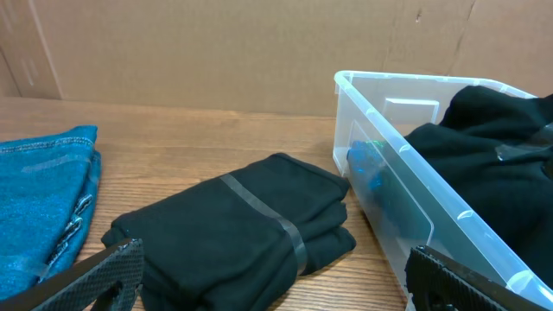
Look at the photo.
The camera is separated from the blue fabric at [48, 163] by 32.6 cm.
Measured sideways from the fingers, the position of the container at [419, 214] is 11.8 cm to the right.
The left/right displacement of the blue fabric at [48, 163] relative to the tool tip is 26.8 cm to the left.
